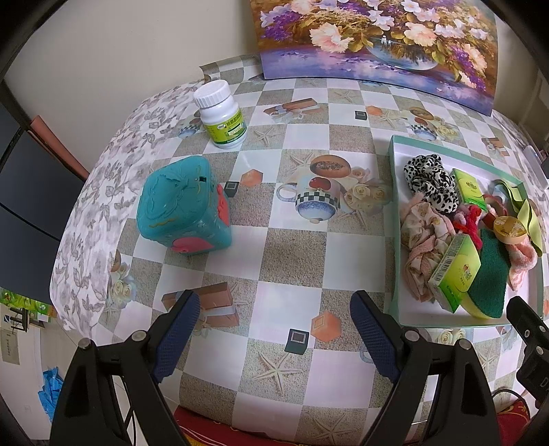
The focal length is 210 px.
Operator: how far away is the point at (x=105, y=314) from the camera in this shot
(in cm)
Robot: 23.4 centimetres.
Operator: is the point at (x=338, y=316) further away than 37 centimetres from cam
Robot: No.
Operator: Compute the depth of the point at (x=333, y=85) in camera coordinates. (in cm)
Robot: 33.0 centimetres.
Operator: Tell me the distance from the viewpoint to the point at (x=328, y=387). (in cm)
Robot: 16.0 centimetres.
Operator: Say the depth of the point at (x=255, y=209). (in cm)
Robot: 25.0 centimetres.
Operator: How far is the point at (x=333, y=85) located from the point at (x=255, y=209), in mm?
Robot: 314 millimetres.
